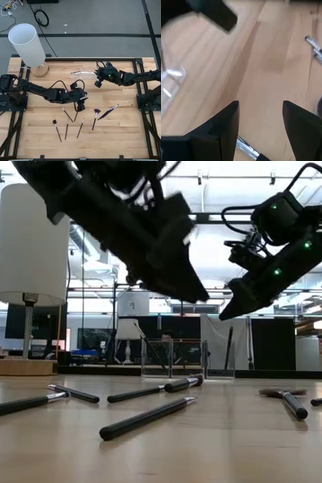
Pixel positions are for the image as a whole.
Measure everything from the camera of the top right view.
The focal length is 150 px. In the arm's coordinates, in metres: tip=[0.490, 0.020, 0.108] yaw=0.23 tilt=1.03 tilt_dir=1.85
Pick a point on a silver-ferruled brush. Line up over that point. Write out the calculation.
Silver-ferruled brush: pixel (249, 149)
Going straight down, the gripper lands at: (264, 149)
Offset right in the image ~ -0.019 m
Offset up in the image ~ -0.001 m
Image right, in the arm's axes = (cos(yaw), sin(yaw)) = (cos(0.23), sin(0.23)) = (0.974, 0.228)
Image up, in the arm's axes = (-sin(yaw), cos(yaw)) = (-0.228, 0.974)
Move = offset right * image right + offset up * image up = -0.019 * (0.974, 0.228) + (-0.001) * (-0.228, 0.974) = (-0.018, -0.005) m
Target = tip + move = (0.490, 0.020) + (-0.018, -0.005) = (0.472, 0.015) m
Length of the move = sqrt((-0.018)**2 + (-0.005)**2) = 0.019 m
Already lined up (within 0.02 m)? 0.019 < 0.02, so yes
